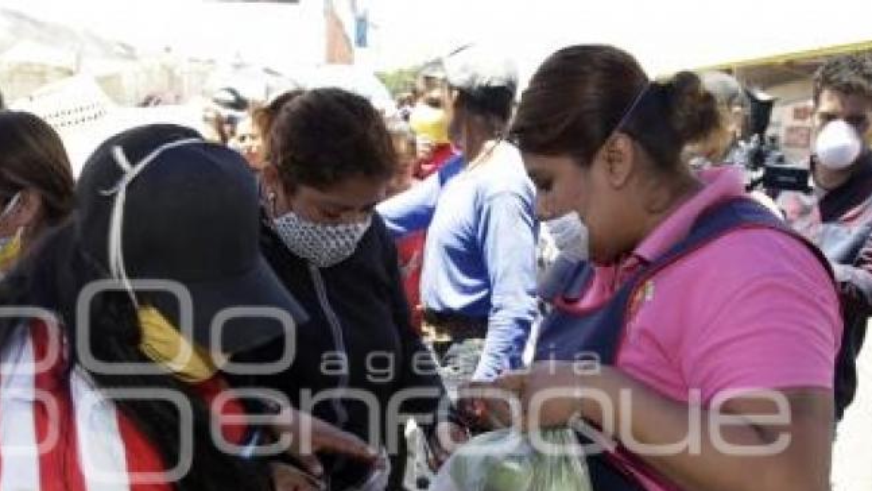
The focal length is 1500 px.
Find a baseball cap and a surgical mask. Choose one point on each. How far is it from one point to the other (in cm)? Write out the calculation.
Baseball cap: at (182, 232), depth: about 150.4 cm
Surgical mask: at (320, 238), depth: about 224.9 cm
Difference across the image: about 13.7 cm
Depth difference = 224.9 - 150.4 = 74.5 cm
Distance = sqrt(difference across the image^2 + depth difference^2) = sqrt(13.7^2 + 74.5^2) = 75.7 cm
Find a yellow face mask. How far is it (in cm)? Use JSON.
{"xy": [174, 348], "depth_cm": 154.1}
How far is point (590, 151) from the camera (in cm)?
180.6
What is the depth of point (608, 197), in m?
1.803
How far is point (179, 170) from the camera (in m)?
1.508
